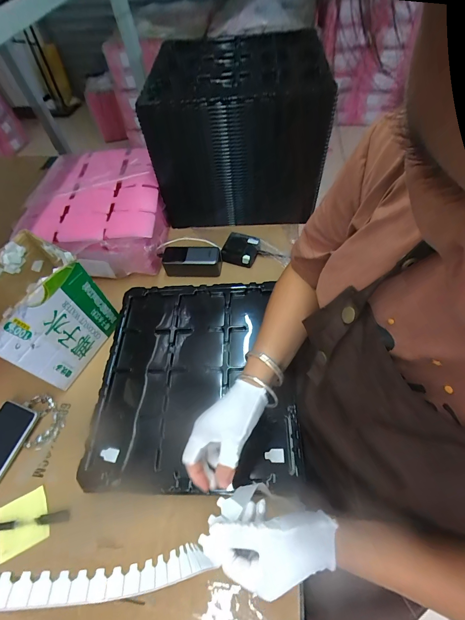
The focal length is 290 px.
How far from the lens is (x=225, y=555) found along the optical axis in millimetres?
305

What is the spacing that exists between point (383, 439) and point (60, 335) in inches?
20.36

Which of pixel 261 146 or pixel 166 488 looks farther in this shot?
pixel 261 146

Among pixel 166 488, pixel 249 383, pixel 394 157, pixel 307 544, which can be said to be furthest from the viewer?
pixel 166 488

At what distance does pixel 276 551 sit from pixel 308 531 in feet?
0.12

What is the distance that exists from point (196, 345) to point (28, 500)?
0.36m

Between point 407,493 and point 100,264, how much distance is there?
66.3cm

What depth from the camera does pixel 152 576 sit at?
1.174ft

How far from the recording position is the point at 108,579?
364 millimetres

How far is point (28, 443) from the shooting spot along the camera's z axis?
52.1cm

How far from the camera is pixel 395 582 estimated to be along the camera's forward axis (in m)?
0.30

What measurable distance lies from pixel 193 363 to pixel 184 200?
1.461 ft

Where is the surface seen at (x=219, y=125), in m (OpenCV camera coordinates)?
(-0.027, -0.376, 0.601)

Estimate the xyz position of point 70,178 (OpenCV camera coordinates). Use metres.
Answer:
(-0.425, -0.346, 0.773)

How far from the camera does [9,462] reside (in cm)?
50.8

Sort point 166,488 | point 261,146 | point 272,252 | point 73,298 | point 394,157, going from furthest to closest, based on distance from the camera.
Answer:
point 272,252 → point 261,146 → point 73,298 → point 166,488 → point 394,157

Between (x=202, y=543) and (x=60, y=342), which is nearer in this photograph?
(x=202, y=543)

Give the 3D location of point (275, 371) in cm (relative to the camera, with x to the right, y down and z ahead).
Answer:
(5.8, 8.2, 39.6)

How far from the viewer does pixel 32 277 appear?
0.59 m

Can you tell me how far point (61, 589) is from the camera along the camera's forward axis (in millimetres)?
343

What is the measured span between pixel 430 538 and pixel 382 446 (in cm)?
12.4

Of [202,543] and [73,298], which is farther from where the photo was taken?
[73,298]

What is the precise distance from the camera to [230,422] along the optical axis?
361 mm
